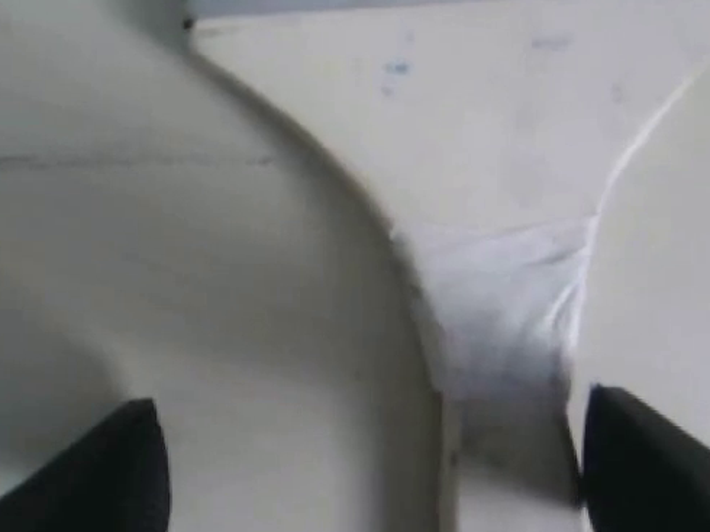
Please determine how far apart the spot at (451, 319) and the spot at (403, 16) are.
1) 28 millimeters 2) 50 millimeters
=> 2
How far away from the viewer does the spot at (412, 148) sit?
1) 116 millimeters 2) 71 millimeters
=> 1
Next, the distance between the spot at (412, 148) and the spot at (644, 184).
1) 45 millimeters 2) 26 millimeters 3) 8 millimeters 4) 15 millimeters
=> 1
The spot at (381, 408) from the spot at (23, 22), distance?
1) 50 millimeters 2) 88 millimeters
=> 2
